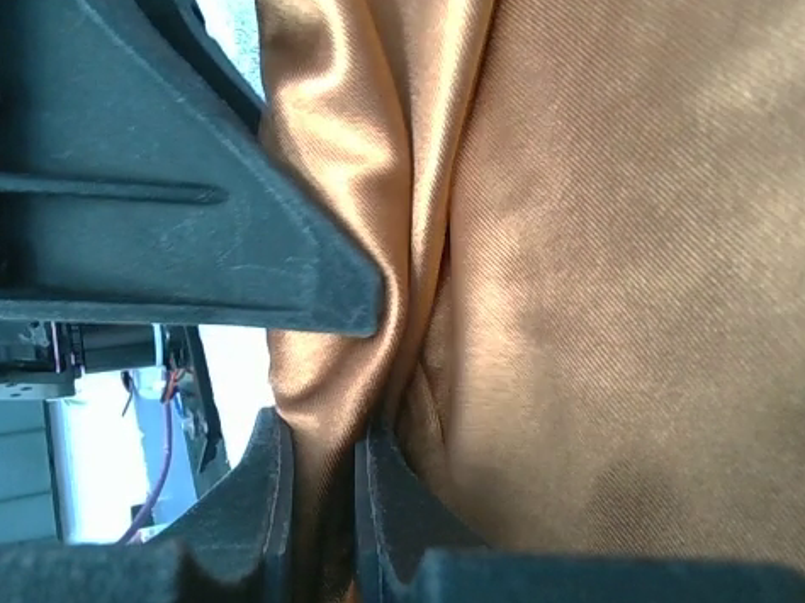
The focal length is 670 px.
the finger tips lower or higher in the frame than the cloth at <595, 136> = lower
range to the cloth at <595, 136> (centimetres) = 9.2
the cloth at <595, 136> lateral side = right
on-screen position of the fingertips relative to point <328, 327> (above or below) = below
